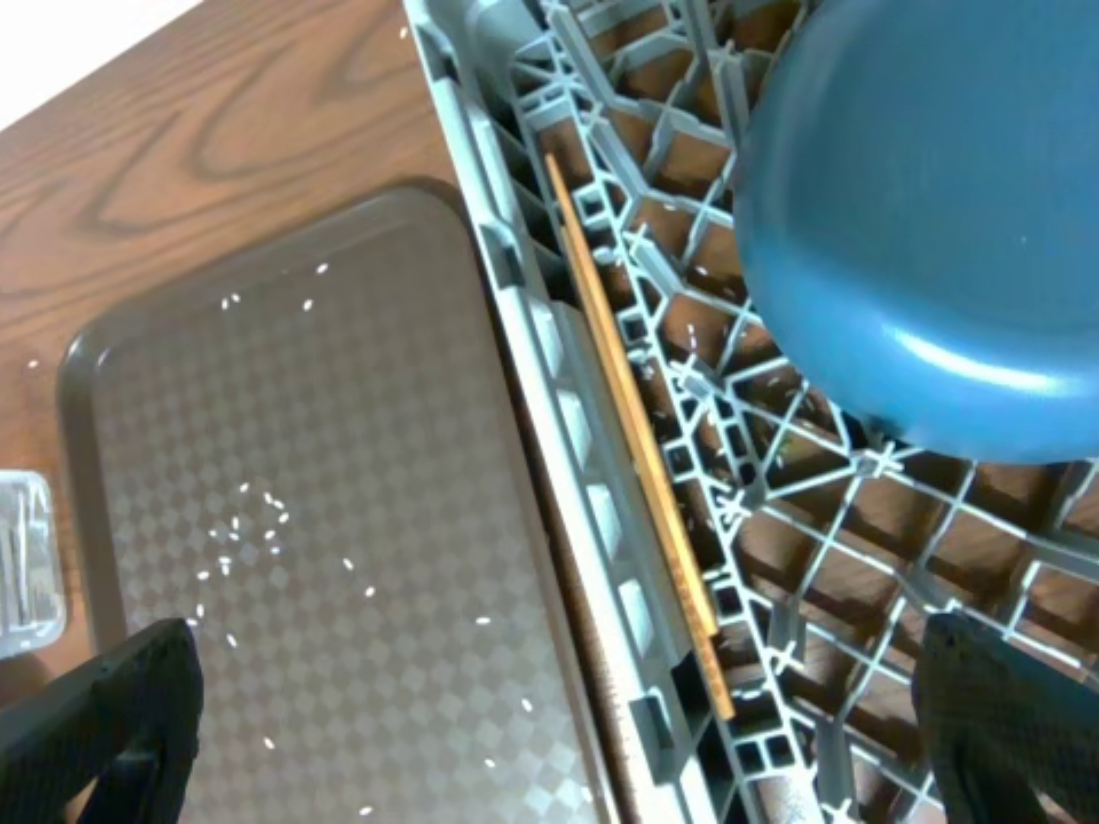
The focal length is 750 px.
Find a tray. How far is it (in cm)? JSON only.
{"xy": [307, 513], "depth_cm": 42.0}
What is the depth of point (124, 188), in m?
0.489
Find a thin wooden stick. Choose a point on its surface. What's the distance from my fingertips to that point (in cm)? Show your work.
Where the fingertips would meet: pixel (561, 681), depth: about 9.5 cm
Thin wooden stick: pixel (674, 539), depth: about 33.0 cm
Ahead = object depth - fingertip depth = 33.0 - 9.5 = 23.5 cm
Right of the fingertips: about 4.9 cm
Down from the fingertips: about 2.3 cm
Distance = sqrt(ahead^2 + right^2 + down^2) = sqrt(23.5^2 + 4.9^2 + 2.3^2) = 24.1 cm
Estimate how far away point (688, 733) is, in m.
0.290
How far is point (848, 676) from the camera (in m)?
0.327
